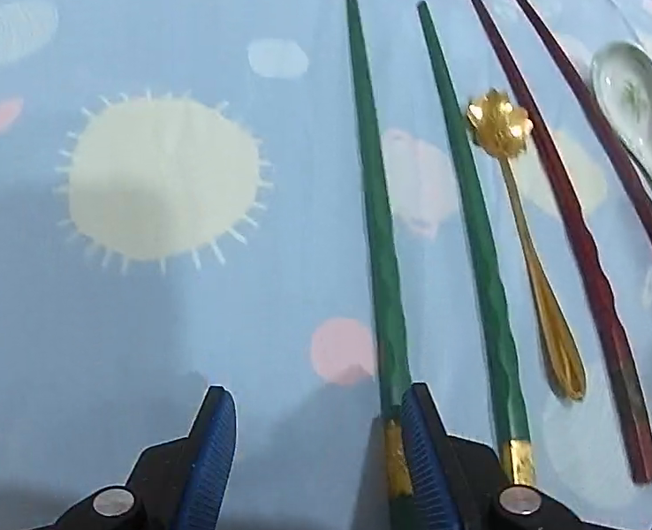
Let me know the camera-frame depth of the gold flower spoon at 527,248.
17.6 cm
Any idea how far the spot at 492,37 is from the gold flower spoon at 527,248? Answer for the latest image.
11.9 cm
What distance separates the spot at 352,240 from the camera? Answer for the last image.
16.4 cm
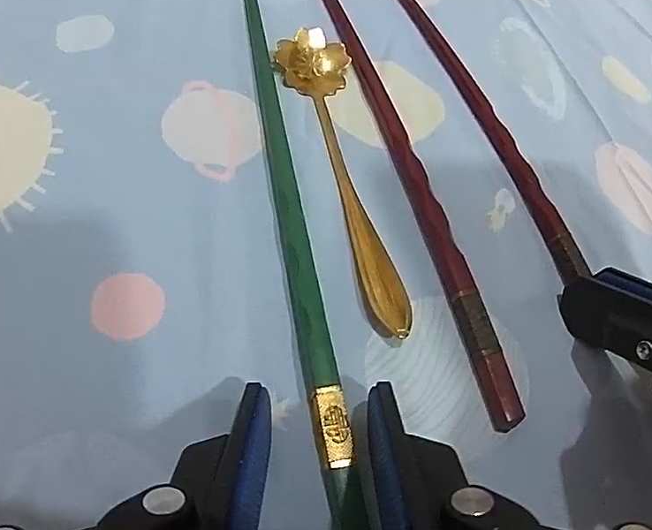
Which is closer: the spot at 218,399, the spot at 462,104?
The spot at 218,399
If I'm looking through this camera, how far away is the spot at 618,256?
18.0 cm
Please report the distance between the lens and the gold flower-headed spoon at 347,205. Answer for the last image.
16.4 cm
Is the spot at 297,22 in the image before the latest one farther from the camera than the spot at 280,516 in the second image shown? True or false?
True
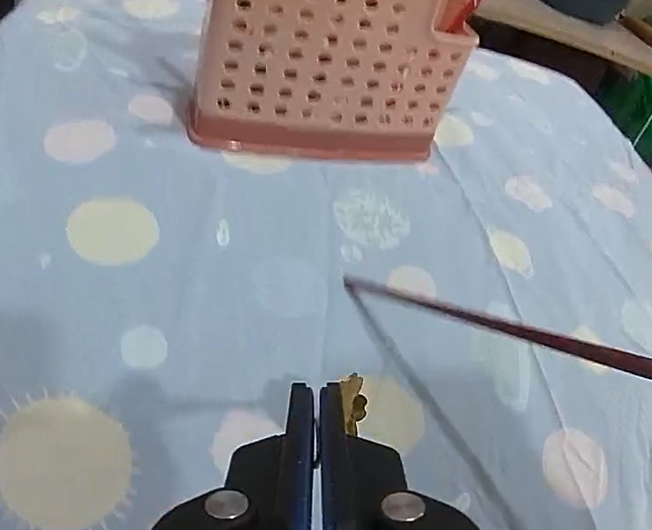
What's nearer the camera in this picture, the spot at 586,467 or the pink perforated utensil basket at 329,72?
The spot at 586,467
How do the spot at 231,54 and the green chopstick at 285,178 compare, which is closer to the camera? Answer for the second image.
The green chopstick at 285,178
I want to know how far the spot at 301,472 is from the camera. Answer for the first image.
12.8 cm
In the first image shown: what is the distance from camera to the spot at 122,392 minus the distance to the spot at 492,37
-10.7 cm
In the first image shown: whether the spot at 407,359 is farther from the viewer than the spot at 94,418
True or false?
True
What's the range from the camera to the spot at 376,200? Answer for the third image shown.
36.2 cm
